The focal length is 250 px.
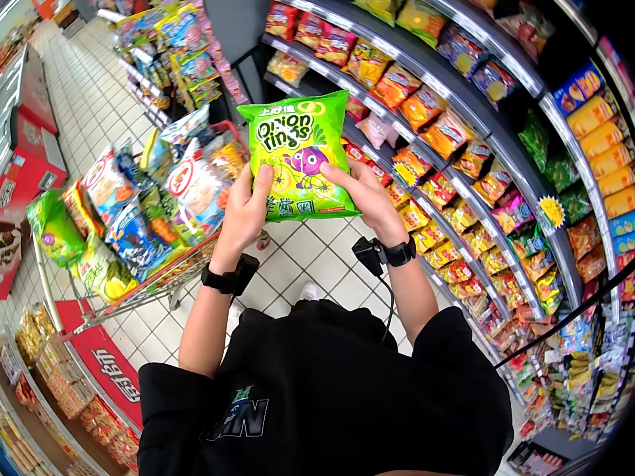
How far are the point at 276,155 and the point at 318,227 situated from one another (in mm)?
1277

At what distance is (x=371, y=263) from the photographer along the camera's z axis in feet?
1.250

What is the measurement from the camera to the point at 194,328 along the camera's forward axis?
32.1 centimetres

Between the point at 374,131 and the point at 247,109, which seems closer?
the point at 247,109

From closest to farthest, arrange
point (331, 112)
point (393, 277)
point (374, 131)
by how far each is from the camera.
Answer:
1. point (331, 112)
2. point (393, 277)
3. point (374, 131)

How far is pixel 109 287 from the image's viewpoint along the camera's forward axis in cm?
49.0

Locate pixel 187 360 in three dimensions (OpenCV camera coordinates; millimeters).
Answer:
(-200, 197, 312)

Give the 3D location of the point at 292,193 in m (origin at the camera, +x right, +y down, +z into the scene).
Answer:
(-0.032, -0.059, 0.322)

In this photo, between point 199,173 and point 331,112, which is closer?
point 331,112

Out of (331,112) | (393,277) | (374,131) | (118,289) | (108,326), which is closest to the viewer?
(331,112)

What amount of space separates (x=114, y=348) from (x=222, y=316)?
1.642 m

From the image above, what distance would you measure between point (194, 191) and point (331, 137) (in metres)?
0.435

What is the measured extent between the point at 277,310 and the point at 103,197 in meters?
1.123

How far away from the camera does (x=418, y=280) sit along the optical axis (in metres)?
0.381

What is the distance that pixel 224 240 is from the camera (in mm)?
327

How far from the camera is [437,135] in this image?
0.750m

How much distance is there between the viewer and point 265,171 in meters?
0.307

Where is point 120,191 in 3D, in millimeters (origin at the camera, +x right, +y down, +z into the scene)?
(-499, -122, 472)

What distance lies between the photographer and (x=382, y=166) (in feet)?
3.686

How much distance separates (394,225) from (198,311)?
31.6 centimetres

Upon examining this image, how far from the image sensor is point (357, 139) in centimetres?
111.8

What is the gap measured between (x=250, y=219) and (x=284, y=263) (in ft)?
3.819

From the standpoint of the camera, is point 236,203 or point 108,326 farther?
point 108,326
